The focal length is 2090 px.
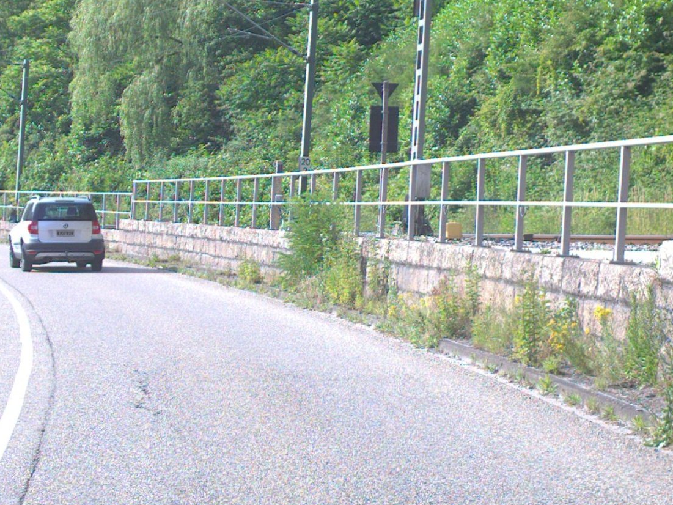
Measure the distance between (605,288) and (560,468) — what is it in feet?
20.5

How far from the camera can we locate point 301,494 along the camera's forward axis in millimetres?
11069

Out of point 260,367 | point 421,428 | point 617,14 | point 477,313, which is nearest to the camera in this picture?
point 421,428

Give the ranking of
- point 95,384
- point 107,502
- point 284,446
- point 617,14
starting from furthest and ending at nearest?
point 617,14, point 95,384, point 284,446, point 107,502

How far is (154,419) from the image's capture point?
14.8 meters

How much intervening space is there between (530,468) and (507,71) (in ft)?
162

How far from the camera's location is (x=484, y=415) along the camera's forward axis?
49.5 feet

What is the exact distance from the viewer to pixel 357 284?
93.2 ft

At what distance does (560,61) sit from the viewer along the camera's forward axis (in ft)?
171

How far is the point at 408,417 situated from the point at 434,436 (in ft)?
4.09

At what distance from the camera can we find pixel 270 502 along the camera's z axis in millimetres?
10763

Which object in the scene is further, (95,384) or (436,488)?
(95,384)

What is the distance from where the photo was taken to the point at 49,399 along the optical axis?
53.5 feet

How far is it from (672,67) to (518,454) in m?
37.9

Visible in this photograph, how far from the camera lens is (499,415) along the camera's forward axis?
49.2ft

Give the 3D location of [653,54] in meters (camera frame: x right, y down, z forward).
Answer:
(7.52, -4.68, 49.88)

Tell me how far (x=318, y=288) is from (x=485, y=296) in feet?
29.7

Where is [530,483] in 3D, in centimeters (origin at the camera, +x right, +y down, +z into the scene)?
(106, 125, 1148)

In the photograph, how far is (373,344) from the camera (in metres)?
22.2

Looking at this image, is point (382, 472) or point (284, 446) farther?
point (284, 446)

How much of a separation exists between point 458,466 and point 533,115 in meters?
43.7

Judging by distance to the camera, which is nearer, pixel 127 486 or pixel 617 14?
pixel 127 486

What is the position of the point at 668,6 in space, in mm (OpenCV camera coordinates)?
(7956, -5865, 50385)
